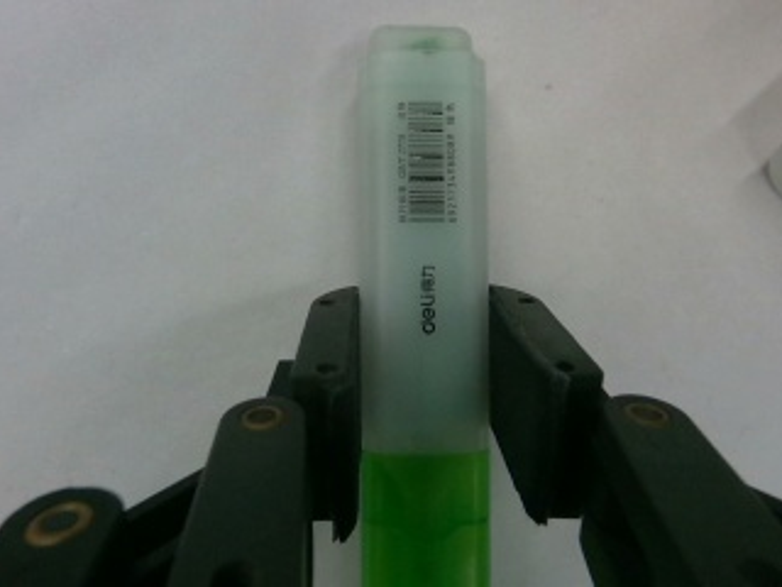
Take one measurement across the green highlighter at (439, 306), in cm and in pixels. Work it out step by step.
Actual size ≈ 2.0 cm
Endpoints: (363, 307), (486, 306)
Size in the image = √((486 - 363)² + (307 - 306)²) = 123 px
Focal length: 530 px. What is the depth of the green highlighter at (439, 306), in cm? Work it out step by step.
Depth = focal length · actual size / size in the image = 530 · 2.0 / 123 = 8.6 cm
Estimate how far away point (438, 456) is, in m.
0.08
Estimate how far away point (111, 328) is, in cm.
10.8
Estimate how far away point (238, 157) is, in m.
0.11
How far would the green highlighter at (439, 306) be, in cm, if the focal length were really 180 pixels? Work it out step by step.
Depth = focal length · actual size / size in the image = 180 · 2.0 / 123 = 2.9 cm
